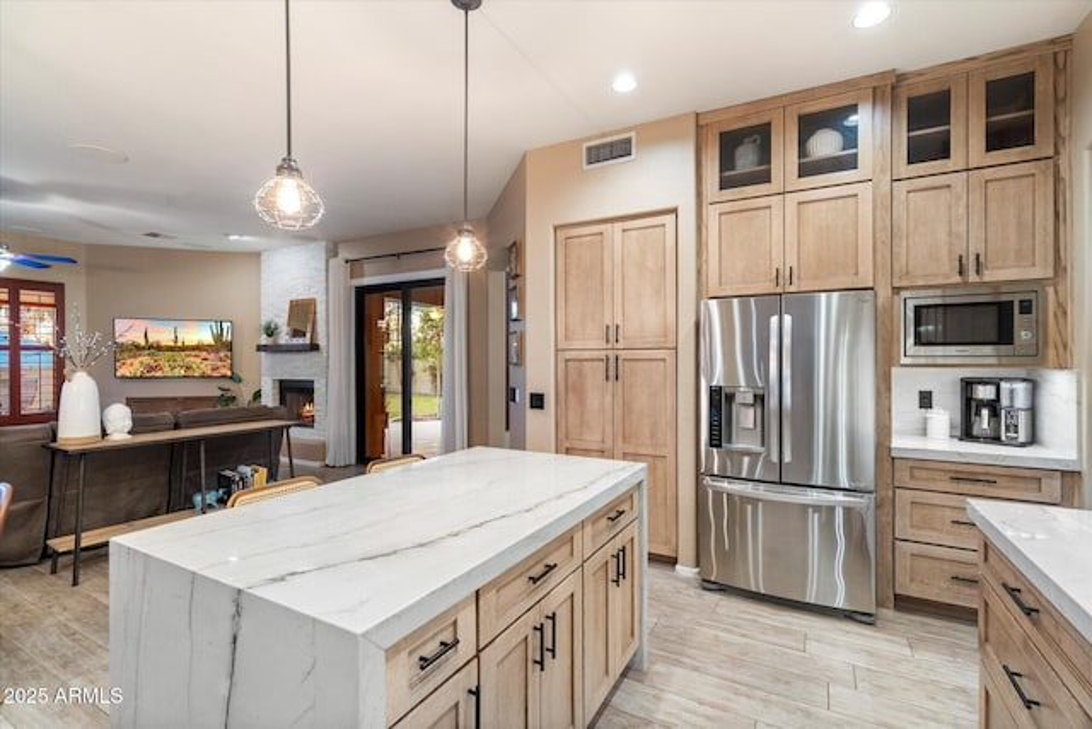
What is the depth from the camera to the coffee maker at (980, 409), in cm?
274.2
